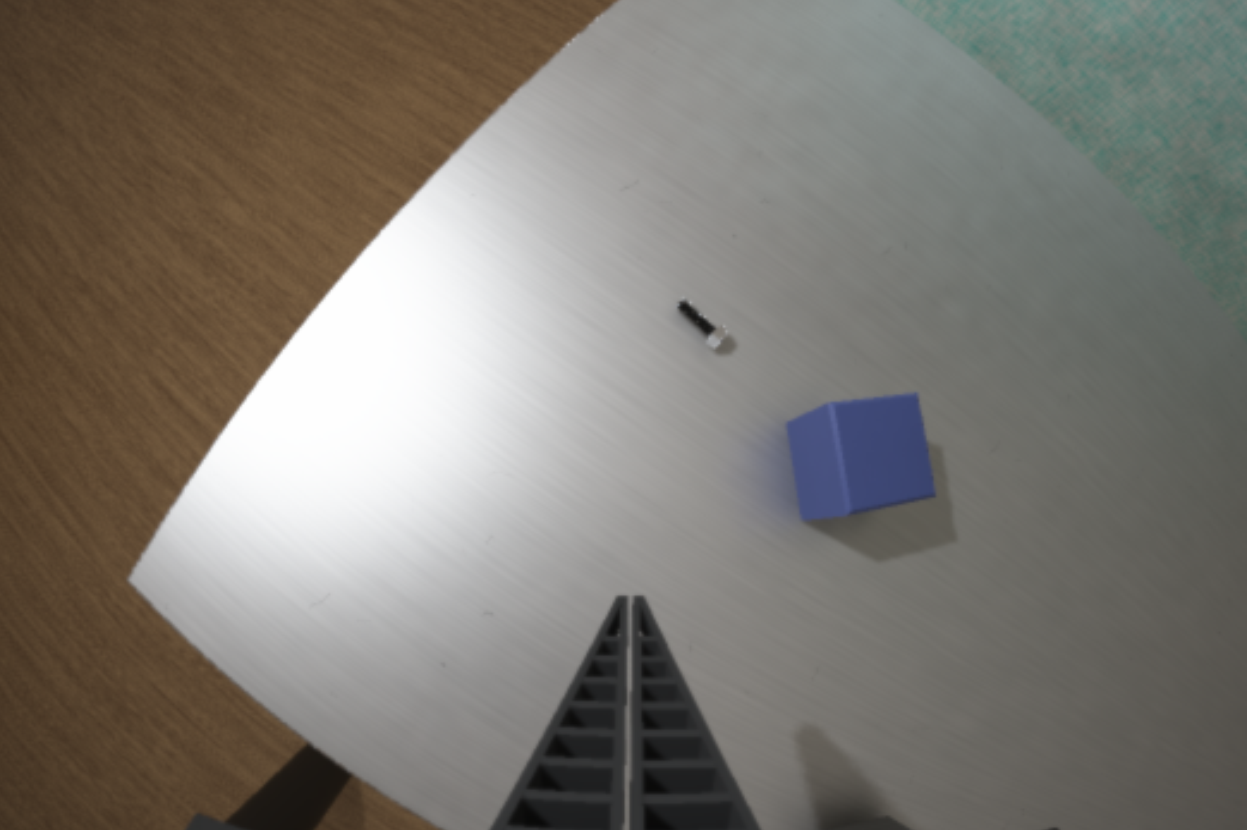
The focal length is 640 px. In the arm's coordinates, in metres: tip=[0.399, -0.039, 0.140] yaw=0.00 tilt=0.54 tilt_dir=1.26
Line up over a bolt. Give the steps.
Bolt: at (702, 324)
Where the gripper would land: (580, 577)
Gap right in the picture: about 0.048 m
Gap up in the picture: about 0.103 m
Picture right, in the arm's axes = (cos(yaw), sin(yaw)) = (cos(0.00), sin(0.00)) = (1.000, 0.000)
Picture up, in the arm's axes = (-sin(yaw), cos(yaw)) = (0.000, 1.000)
Move = gap right * picture right + gap up * picture up = 0.048 * (1.000, 0.000) + 0.103 * (0.000, 1.000) = (0.048, 0.103) m
Goal = tip + move = (0.399, -0.039) + (0.048, 0.103) = (0.447, 0.064) m
Length of the move = sqrt(0.048^2 + 0.103^2) = 0.114 m
Already lined up (within 0.02 m)? 0.114 >= 0.02, so no
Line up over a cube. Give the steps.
Cube: at (860, 455)
Where the gripper would land: (580, 577)
Gap right in the picture: about 0.097 m
Gap up in the picture: about 0.043 m
Picture right, in the arm's axes = (cos(yaw), sin(yaw)) = (cos(0.00), sin(0.00)) = (1.000, 0.000)
Picture up, in the arm's axes = (-sin(yaw), cos(yaw)) = (0.000, 1.000)
Move = gap right * picture right + gap up * picture up = 0.097 * (1.000, 0.000) + 0.043 * (0.000, 1.000) = (0.097, 0.043) m
Goal = tip + move = (0.399, -0.039) + (0.097, 0.043) = (0.496, 0.004) m
Length of the move = sqrt(0.097^2 + 0.043^2) = 0.106 m
Already lined up (within 0.02 m)? 0.106 >= 0.02, so no
